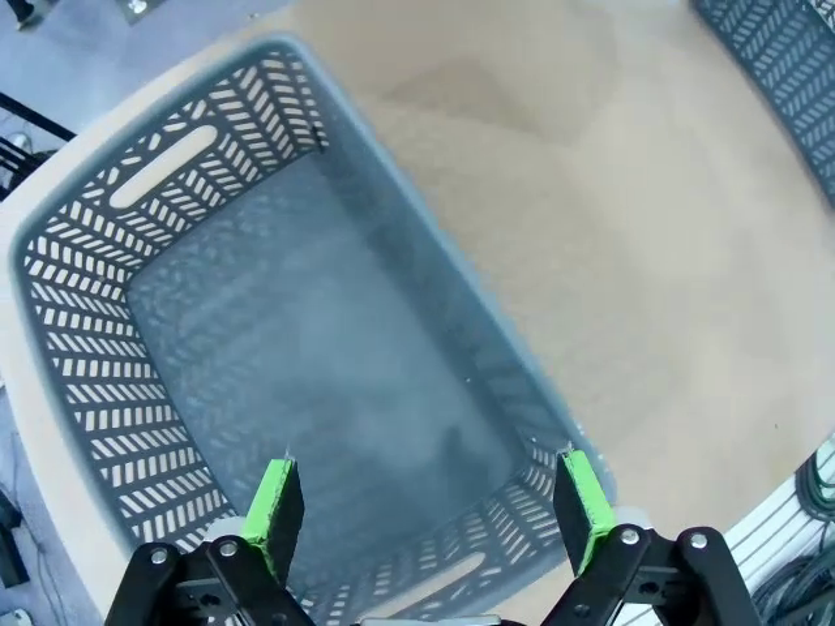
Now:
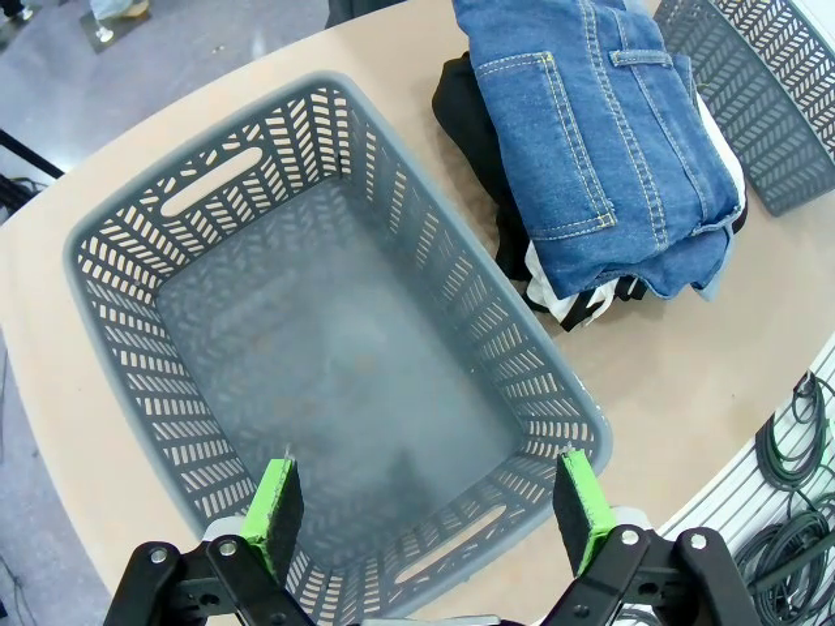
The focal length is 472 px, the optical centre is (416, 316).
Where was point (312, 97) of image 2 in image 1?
[264, 63]
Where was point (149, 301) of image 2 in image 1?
[117, 297]
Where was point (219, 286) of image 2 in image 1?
[189, 279]
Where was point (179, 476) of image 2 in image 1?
[118, 501]
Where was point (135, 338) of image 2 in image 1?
[88, 342]
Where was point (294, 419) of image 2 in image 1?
[265, 428]
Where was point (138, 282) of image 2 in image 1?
[103, 277]
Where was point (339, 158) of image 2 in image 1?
[315, 130]
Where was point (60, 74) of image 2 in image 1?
[88, 48]
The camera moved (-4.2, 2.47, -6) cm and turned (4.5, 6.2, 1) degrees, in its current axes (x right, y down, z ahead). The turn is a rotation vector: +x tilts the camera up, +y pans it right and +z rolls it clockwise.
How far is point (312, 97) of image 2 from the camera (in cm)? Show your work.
In image 1: (264, 63)
Lens distortion: too large to triangulate
Depth by eye ~ 29.0 cm
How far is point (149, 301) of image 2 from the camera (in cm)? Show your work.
In image 1: (117, 297)
Lens distortion: too large to triangulate
Depth by eye ~ 35.1 cm
